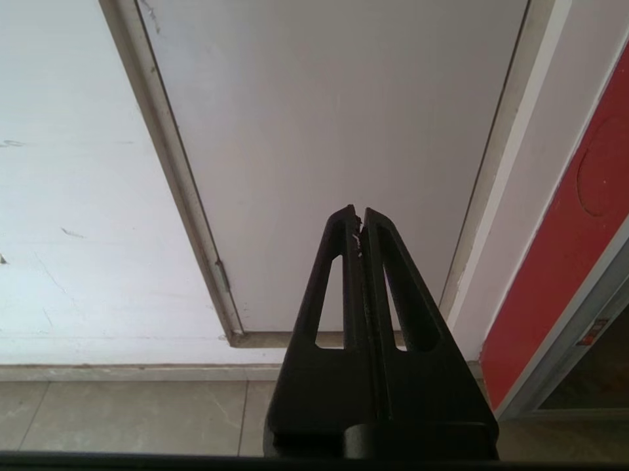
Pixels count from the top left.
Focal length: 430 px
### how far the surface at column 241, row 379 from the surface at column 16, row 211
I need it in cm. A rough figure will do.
Close to 74cm.

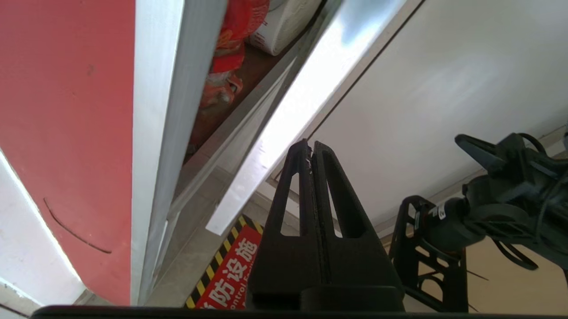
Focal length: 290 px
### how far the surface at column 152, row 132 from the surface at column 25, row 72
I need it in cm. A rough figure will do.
Close to 10cm.

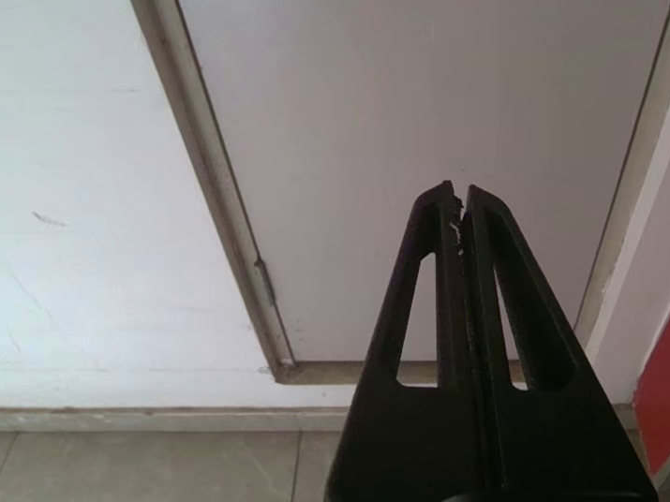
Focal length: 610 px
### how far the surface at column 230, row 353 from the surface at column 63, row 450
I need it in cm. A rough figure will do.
Close to 51cm.

